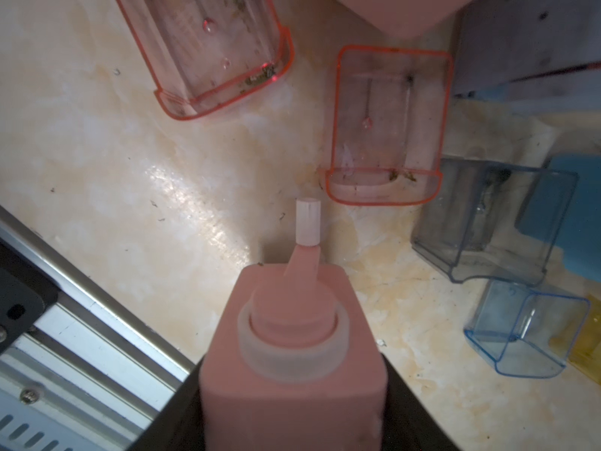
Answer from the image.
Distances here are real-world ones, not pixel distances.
<question>What's the as-the-crow-flies distance from the spot at column 336, row 163 to the spot at column 97, row 117?</question>
<answer>~4.9 inches</answer>
<question>Give the 3D distance separating the spot at column 239, row 129 and the spot at column 96, row 200.</question>
<answer>~3.4 inches</answer>
<question>From this vantage point, how far off is the spot at column 336, row 163?</question>
<answer>~5.7 inches</answer>
<question>Need to know the nearer one: the spot at column 127, row 149 or the spot at column 185, row 273.</question>
<answer>The spot at column 127, row 149</answer>
